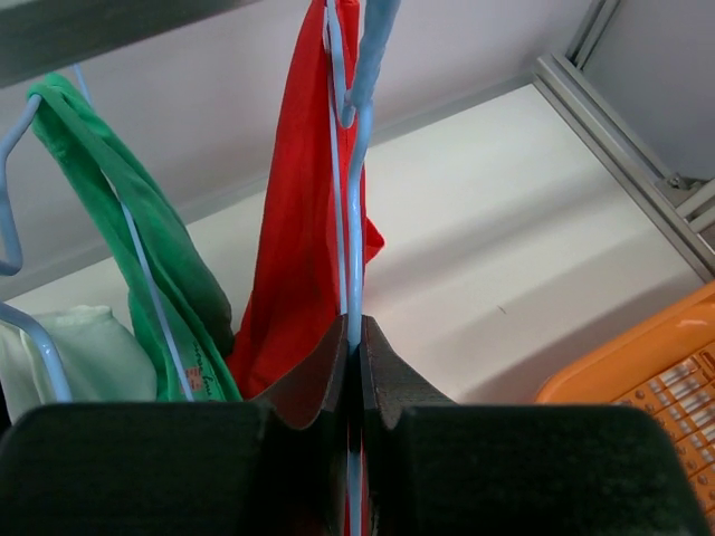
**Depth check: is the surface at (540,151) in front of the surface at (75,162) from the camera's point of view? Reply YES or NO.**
NO

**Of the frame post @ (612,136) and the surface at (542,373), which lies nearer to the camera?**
surface at (542,373)

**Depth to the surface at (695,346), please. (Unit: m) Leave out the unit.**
0.495

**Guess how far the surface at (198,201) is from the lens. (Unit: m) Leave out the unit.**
0.606

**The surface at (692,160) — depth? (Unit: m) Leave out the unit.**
0.570

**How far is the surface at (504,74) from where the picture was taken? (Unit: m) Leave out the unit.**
0.676

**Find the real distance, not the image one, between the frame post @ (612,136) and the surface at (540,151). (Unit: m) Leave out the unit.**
0.094

